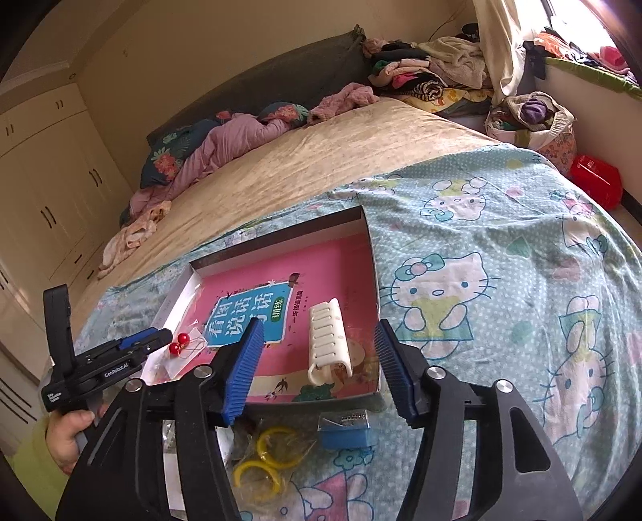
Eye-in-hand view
Q1. distance camera the small blue box seen at (x=345, y=431)
Answer in metres.
A1. ~0.120 m

Q2. Nearer to camera: the white hair clip seen at (x=327, y=345), or pixel (x=271, y=172)?
A2. the white hair clip seen at (x=327, y=345)

Q3. What is the depth value of pixel (x=209, y=151), in metres?
A3. ~1.314 m

Q4. Depth reading at the bed seen at (x=502, y=249), in metres?
A4. ~0.202 m

Q5. Looking at this photo, what's the depth of pixel (x=395, y=184), in metres?
A5. ~0.380 m

